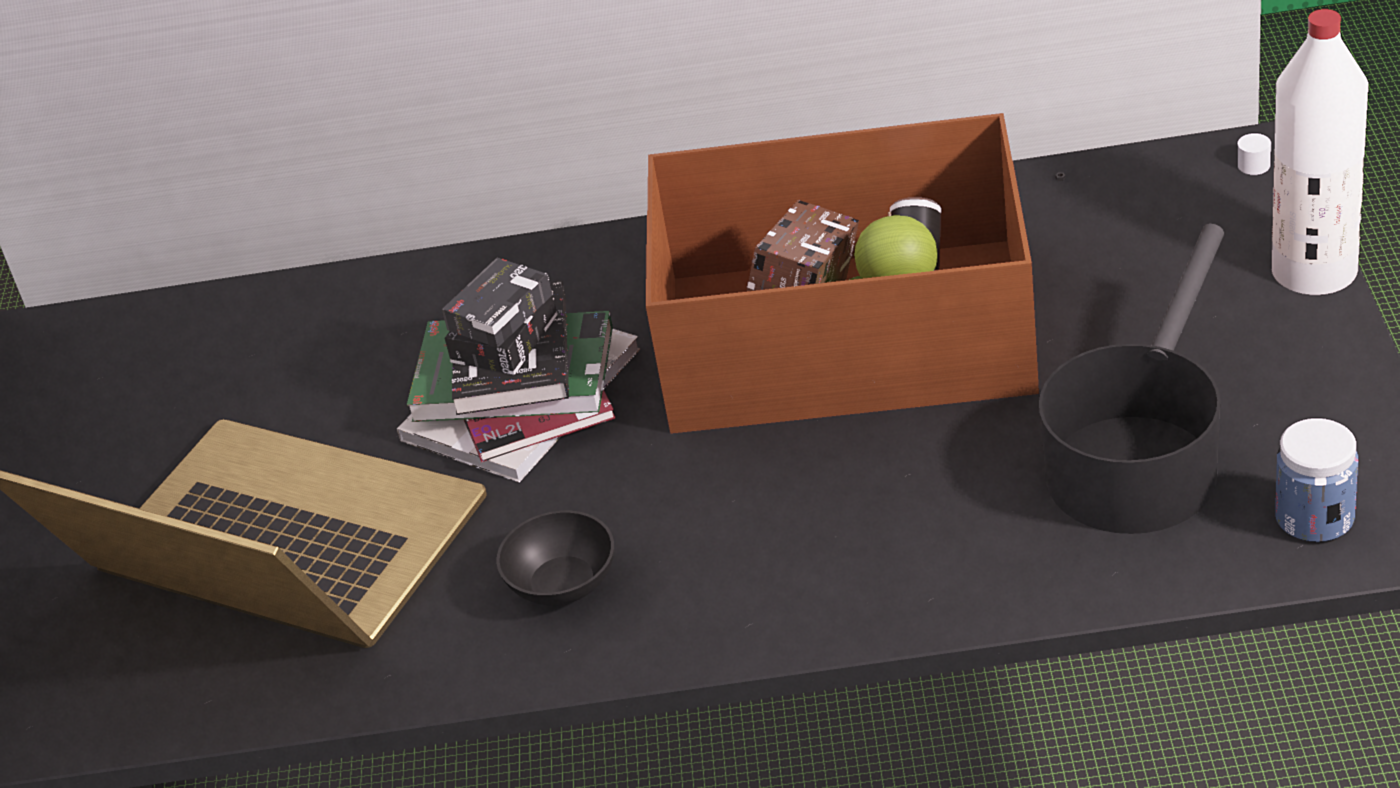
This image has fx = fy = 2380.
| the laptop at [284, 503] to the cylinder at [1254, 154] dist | 1.12m. |
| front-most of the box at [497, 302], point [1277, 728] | The box at [497, 302]. |
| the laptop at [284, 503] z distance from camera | 2.44m. |
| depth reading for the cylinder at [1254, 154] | 2.64m. |
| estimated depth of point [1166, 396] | 2.35m. |
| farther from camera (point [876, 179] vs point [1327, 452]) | Point [876, 179]. |
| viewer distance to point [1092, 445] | 2.36m. |
